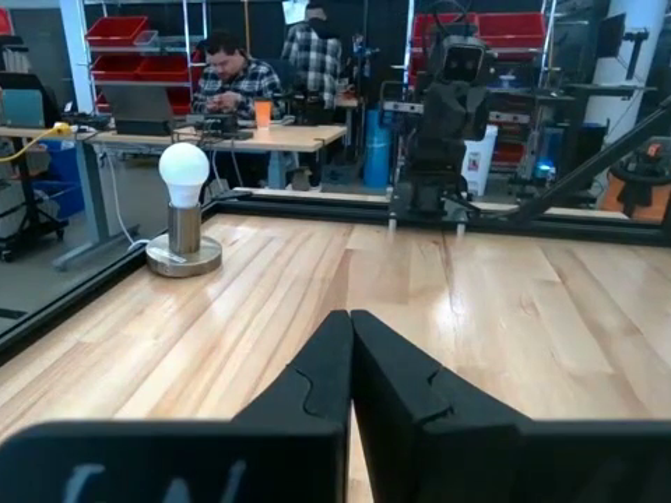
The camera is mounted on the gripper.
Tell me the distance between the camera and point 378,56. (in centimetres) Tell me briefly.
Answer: Looks like 362 centimeters.
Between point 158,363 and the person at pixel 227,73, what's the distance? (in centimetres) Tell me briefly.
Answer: ~244 centimeters
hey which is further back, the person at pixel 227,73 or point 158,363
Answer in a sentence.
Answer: The person at pixel 227,73 is deeper.
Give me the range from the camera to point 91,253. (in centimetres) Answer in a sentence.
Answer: Point 91,253 sits about 267 centimeters away.
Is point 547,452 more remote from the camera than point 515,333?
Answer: no
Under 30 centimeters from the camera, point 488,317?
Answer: no
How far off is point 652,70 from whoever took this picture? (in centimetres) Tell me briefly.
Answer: Roughly 340 centimeters.
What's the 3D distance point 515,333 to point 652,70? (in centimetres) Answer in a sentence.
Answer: I get 389 centimeters.
